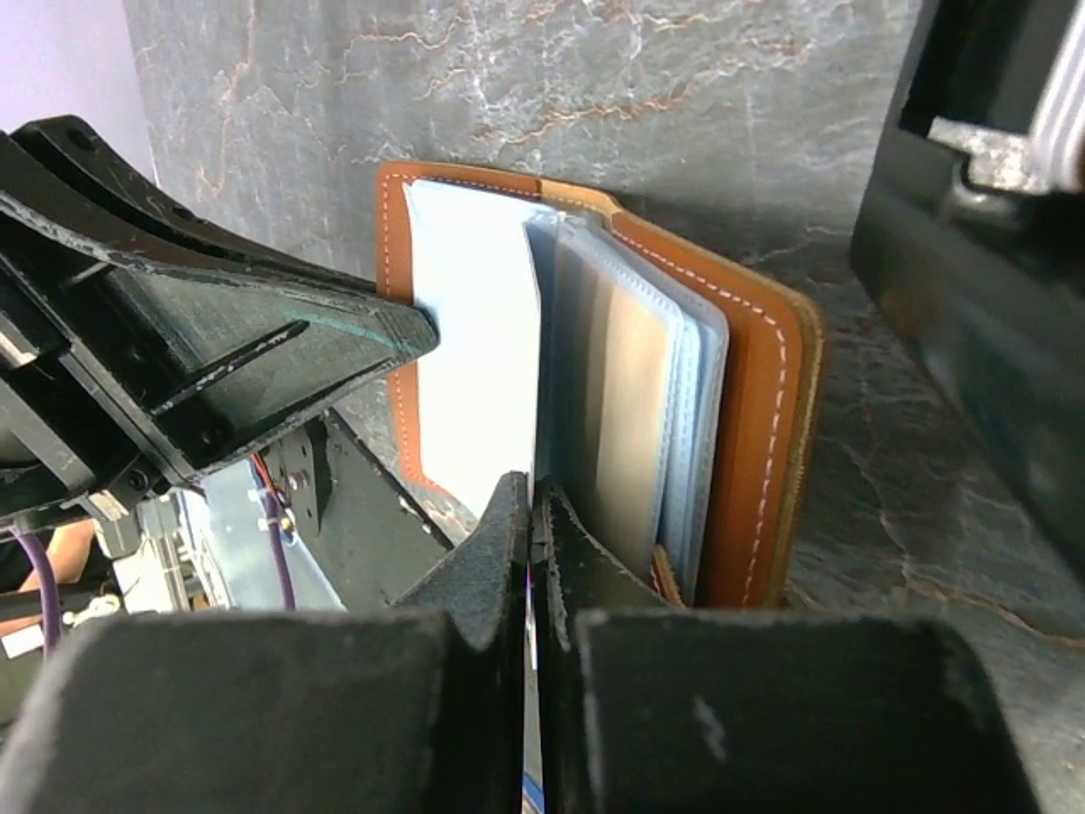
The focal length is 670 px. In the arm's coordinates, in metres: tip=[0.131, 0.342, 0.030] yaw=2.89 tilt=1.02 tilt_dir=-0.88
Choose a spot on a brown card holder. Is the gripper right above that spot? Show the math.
Brown card holder: at (777, 329)
Where the gripper would land: (600, 462)
Error right in the image ≈ 0.059 m
Error up in the image ≈ 0.048 m
Image right, in the arm's axes = (cos(yaw), sin(yaw)) = (cos(2.89), sin(2.89)) = (-0.969, 0.249)
Image up, in the arm's axes = (-sin(yaw), cos(yaw)) = (-0.249, -0.969)
Move = error right * image right + error up * image up = 0.059 * (-0.969, 0.249) + 0.048 * (-0.249, -0.969) = (-0.069, -0.032) m
Goal = tip + move = (0.131, 0.342) + (-0.069, -0.032) = (0.062, 0.310) m
Distance to move = sqrt((-0.069)^2 + (-0.032)^2) = 0.076 m
Lined up (within 0.02 m)? 0.076 >= 0.02, so no
